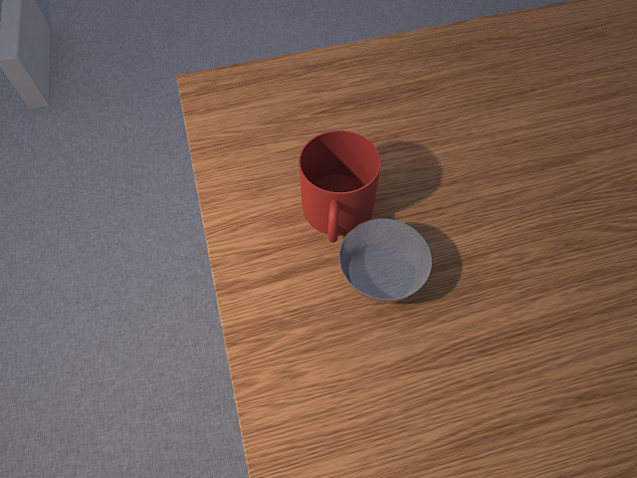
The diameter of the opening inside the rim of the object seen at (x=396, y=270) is 9.0 centimetres.
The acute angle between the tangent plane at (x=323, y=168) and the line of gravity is 1°.
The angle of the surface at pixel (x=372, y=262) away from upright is 90°.
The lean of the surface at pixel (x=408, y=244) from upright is 23°.
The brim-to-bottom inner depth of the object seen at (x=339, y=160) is 7.1 centimetres.
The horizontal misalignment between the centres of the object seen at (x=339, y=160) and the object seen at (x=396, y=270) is 10.1 centimetres.
